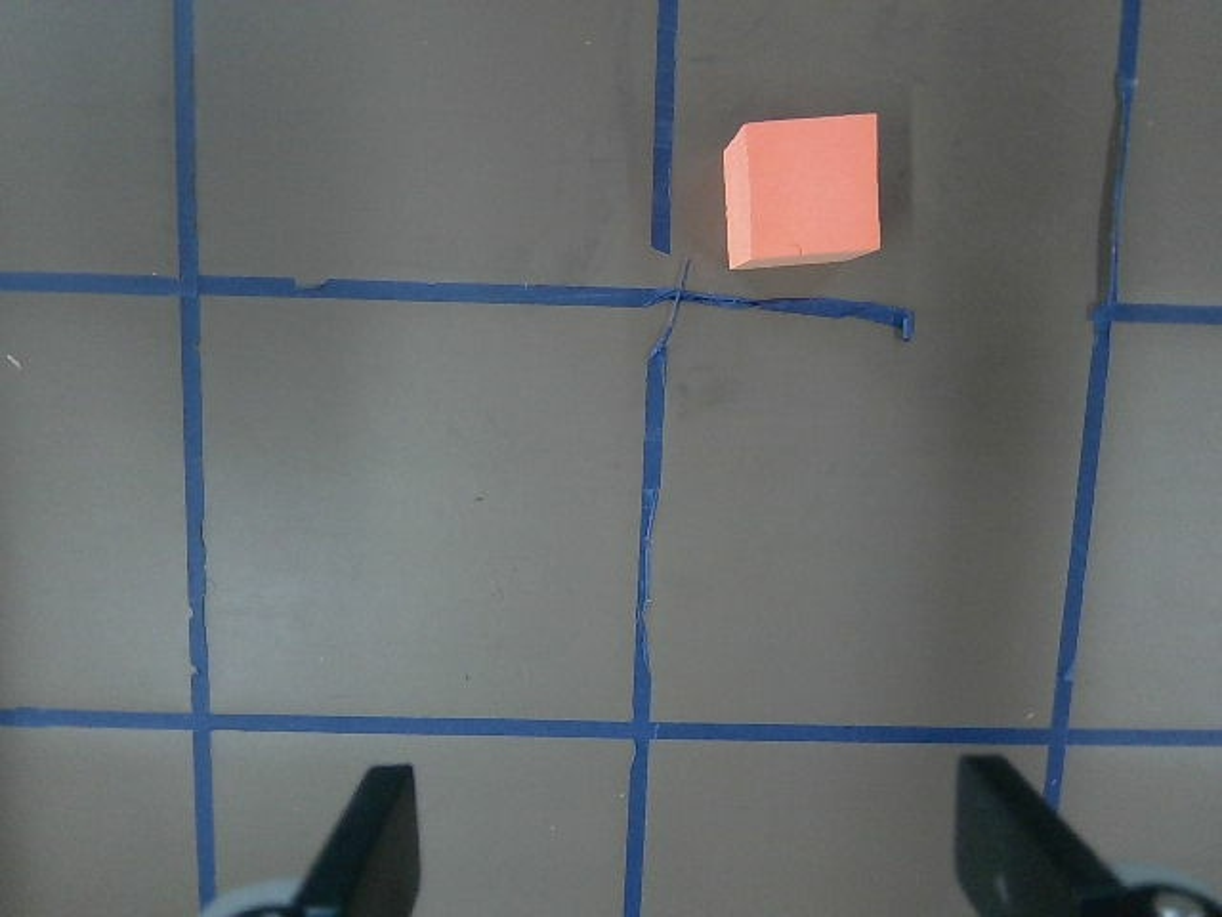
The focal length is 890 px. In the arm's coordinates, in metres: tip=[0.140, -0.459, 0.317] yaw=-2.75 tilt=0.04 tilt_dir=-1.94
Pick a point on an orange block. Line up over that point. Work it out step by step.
Orange block: pixel (804, 172)
Going straight down, the gripper lands at: (625, 524)
Error right in the image ≈ 0.082 m
Error up in the image ≈ 0.169 m
Image right, in the arm's axes = (cos(yaw), sin(yaw)) = (cos(-2.75), sin(-2.75)) = (-0.924, -0.382)
Image up, in the arm's axes = (-sin(yaw), cos(yaw)) = (0.382, -0.924)
Move = error right × image right + error up × image up = 0.082 × (-0.924, -0.382) + 0.169 × (0.382, -0.924) = (-0.011, -0.187) m
New position = tip + move = (0.140, -0.459) + (-0.011, -0.187) = (0.129, -0.646) m
Distance to move = √((-0.011)² + (-0.187)²) = 0.187 m
Lined up to begin with (within 0.02 m)? 0.187 ≥ 0.02, so no
